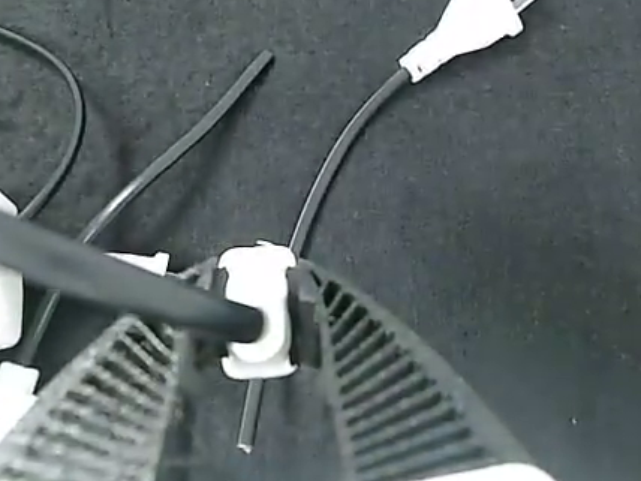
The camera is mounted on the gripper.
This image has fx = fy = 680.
Input: What's the camera depth reading for the spot at pixel (509, 173)?
A) 21.8 cm B) 45.6 cm C) 95.2 cm D) 199.0 cm
Output: A
Input: Tell me the distance from the viewpoint to the spot at pixel (304, 2).
A) 9.6 cm B) 23.4 cm C) 15.0 cm
Output: B
Input: What distance separates the spot at pixel (499, 101) from the spot at pixel (12, 318)?
A) 16.6 cm B) 29.9 cm
Output: A
Input: For the log: distance between the spot at pixel (598, 415) and the spot at pixel (304, 2)?
A) 9.5 cm B) 16.2 cm
Output: B
